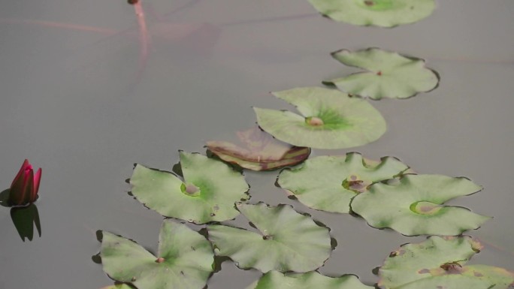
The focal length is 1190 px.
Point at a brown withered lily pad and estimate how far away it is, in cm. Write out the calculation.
Position in the image: (258, 151)
Endpoints: (207, 146), (308, 155)
Span in pixels = sqrt((308 - 207)^2 + (155 - 146)^2) = 101 px
Actual span ≈ 17.9 cm
Distance from the camera = focal length * actual span / span in pixels = 1190 * 17.9 / 101 = 210.9 cm
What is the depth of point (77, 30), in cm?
238.4
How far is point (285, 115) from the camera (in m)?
2.175
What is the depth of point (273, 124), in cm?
214.0
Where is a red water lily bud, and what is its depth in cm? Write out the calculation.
Position in the image: (25, 185)
Endpoints: (17, 205), (31, 165)
Span in pixels = sqrt((31 - 17)^2 + (205 - 165)^2) = 42 px
Actual span ≈ 6.9 cm
Distance from the camera = focal length * actual span / span in pixels = 1190 * 6.9 / 42 = 195.5 cm
